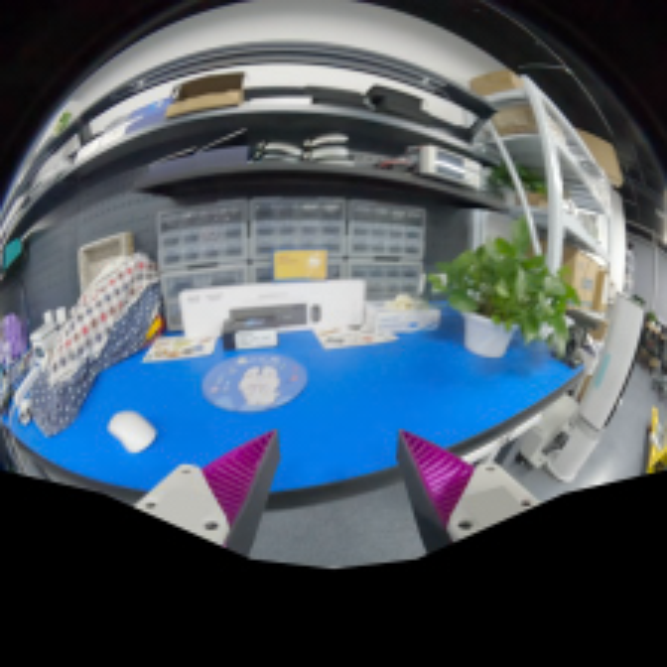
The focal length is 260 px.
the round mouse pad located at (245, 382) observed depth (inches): 19.6
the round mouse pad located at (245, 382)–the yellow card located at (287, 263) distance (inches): 13.3
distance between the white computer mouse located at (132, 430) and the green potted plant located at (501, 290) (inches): 29.9
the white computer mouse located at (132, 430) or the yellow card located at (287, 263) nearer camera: white computer mouse
